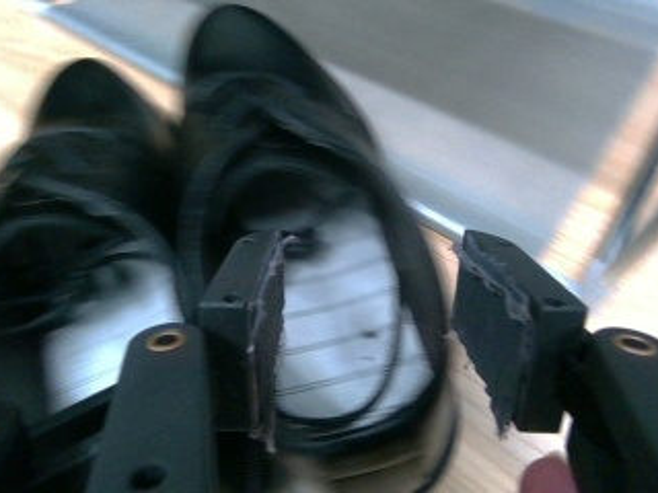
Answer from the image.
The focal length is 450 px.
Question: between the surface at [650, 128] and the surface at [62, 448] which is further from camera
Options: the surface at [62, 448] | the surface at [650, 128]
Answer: the surface at [650, 128]

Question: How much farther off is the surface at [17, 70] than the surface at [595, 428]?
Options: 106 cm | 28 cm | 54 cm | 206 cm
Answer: 28 cm

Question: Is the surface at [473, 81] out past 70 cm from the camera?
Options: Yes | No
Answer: No

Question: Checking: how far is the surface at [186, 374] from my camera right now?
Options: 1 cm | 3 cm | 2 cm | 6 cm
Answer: 6 cm

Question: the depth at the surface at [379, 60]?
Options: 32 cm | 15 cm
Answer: 32 cm

